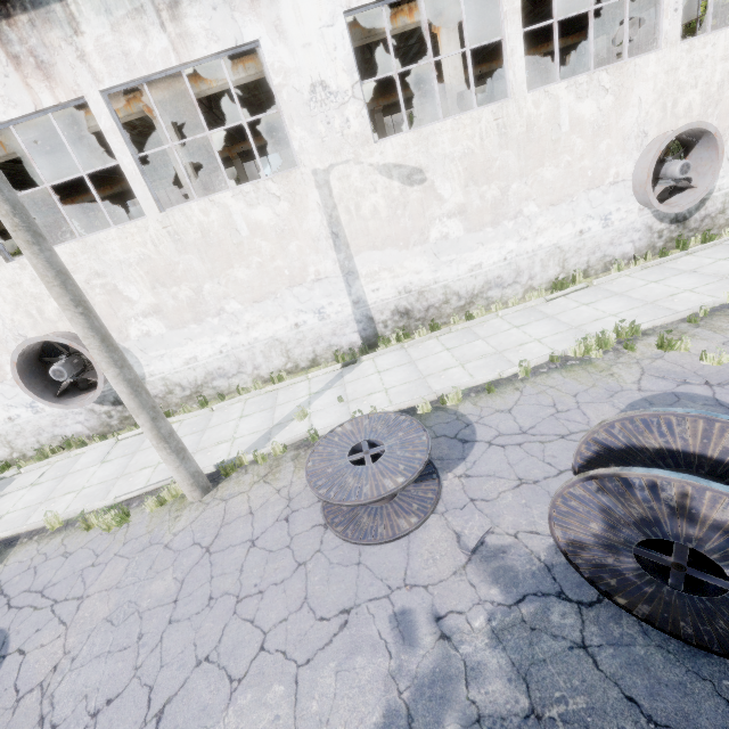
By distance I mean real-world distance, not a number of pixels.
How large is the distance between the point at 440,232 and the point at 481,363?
13.4ft

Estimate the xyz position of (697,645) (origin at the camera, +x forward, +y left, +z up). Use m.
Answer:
(3.38, -3.09, -2.61)

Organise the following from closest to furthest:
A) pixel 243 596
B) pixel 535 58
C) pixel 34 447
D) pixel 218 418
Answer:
pixel 243 596, pixel 218 418, pixel 34 447, pixel 535 58

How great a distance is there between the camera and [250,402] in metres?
10.7

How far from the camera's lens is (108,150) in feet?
65.6

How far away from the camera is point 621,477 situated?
3.04 meters

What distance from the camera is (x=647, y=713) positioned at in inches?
124

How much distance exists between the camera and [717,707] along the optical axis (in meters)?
3.07

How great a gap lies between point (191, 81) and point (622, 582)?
14.6m

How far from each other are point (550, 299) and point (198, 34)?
1093 centimetres

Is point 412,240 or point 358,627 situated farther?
point 412,240

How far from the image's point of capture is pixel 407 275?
1078 centimetres

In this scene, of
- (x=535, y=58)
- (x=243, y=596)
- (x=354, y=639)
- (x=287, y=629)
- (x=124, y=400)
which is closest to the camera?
(x=354, y=639)

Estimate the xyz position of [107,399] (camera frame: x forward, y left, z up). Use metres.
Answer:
(11.09, 7.81, -1.06)

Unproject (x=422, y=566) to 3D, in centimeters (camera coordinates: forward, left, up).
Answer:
(488, -77, -270)

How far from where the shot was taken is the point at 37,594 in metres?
6.44

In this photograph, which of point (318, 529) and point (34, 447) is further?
point (34, 447)

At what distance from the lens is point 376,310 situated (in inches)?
437

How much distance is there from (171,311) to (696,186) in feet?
50.8

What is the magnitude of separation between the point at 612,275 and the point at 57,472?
1712 cm

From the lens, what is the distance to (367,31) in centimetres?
1062

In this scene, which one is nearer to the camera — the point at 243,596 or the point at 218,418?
the point at 243,596

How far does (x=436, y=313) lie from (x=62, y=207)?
10321mm
